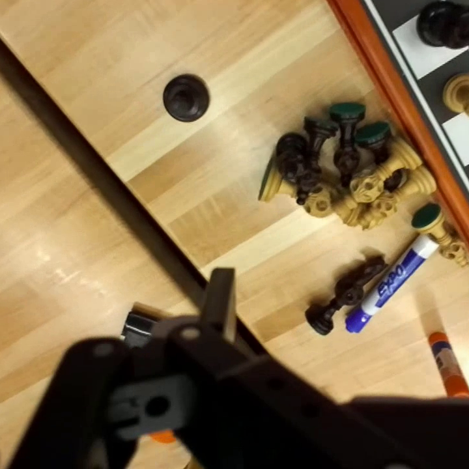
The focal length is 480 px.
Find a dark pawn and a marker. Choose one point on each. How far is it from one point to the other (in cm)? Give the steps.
Dark pawn: at (449, 25), depth ≈ 28.1 cm
Marker: at (423, 246), depth ≈ 40.9 cm
Difference in the image plane ≈ 13.5 cm
Depth difference = 40.9 - 28.1 = 12.8 cm
Distance = √(difference in the image plane² + depth difference²) = √(13.5² + 12.8²) = 18.6 cm
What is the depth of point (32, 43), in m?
0.378
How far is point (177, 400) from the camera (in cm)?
11.3
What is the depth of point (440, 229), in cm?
40.2
